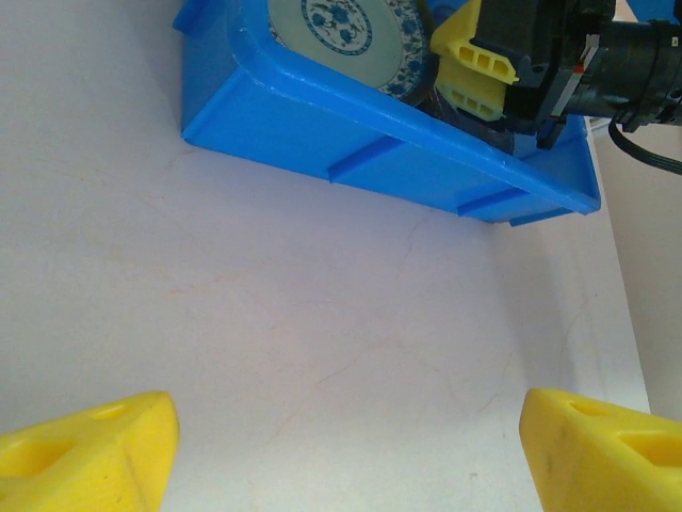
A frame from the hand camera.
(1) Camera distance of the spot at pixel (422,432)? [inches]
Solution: roughly 12in
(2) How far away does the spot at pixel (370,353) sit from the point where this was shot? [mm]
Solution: roughly 283mm
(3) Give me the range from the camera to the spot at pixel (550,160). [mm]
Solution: roughly 403mm
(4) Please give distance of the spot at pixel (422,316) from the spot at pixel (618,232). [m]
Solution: roughly 0.63m
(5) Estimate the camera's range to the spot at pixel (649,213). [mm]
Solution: roughly 732mm
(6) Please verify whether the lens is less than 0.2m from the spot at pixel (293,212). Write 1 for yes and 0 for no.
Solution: 0
